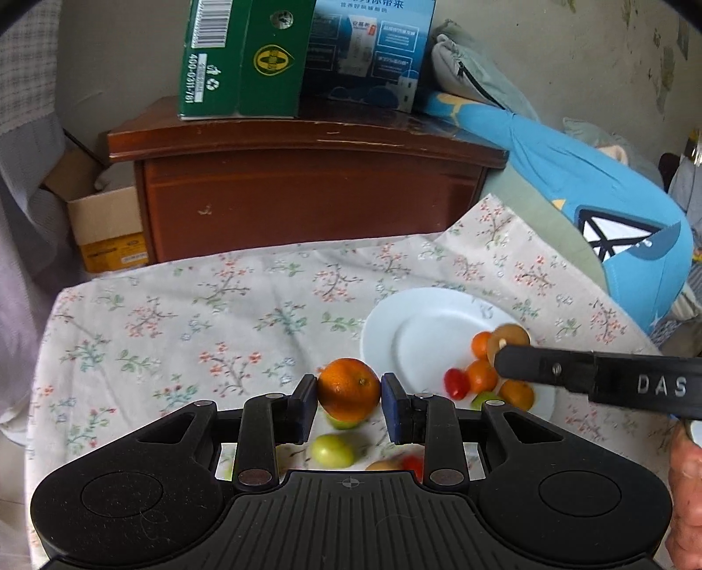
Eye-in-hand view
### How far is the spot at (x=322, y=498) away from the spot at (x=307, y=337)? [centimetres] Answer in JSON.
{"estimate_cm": 25.1}

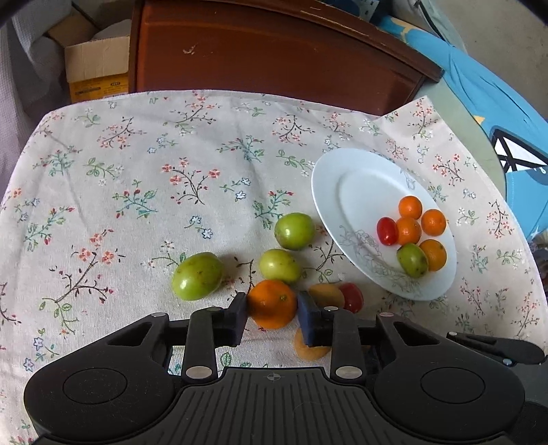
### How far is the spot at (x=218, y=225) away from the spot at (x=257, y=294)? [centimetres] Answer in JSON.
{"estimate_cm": 7.9}

